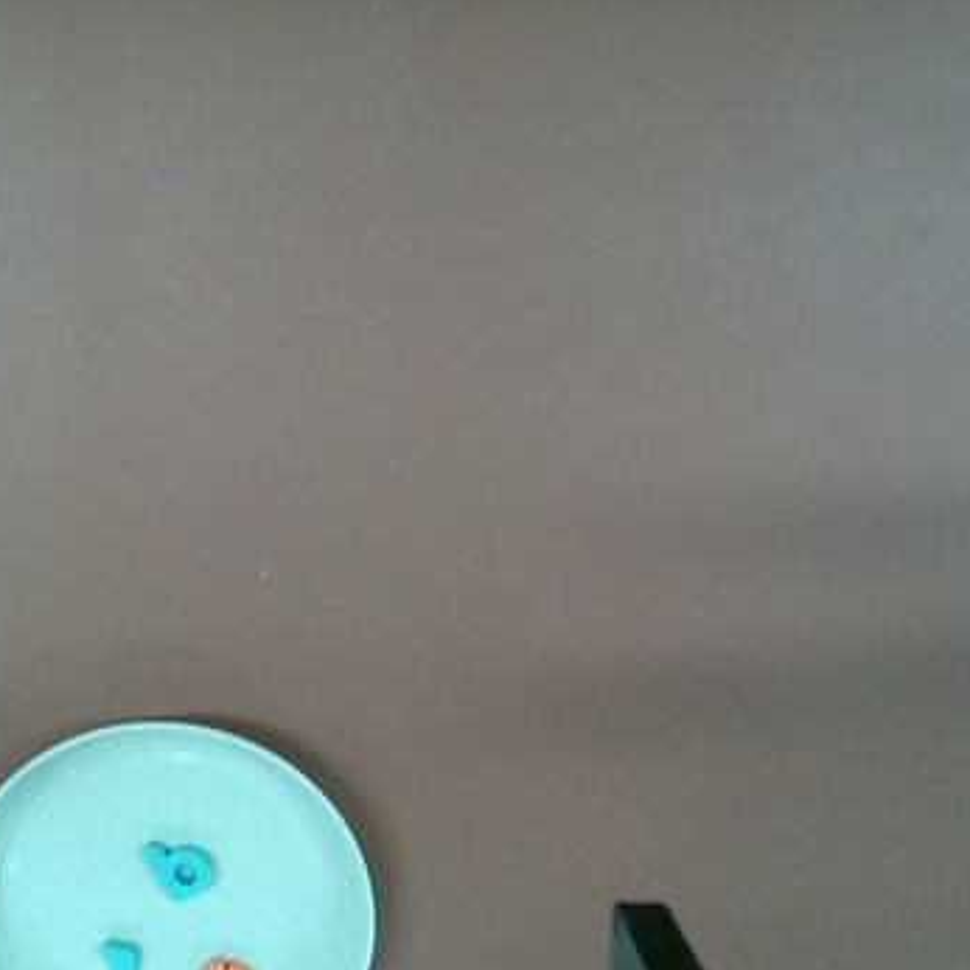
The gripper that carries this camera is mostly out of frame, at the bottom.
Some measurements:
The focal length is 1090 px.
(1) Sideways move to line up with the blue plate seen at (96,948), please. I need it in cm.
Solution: 12 cm to the left
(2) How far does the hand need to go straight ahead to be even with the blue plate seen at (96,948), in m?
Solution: 0.35 m
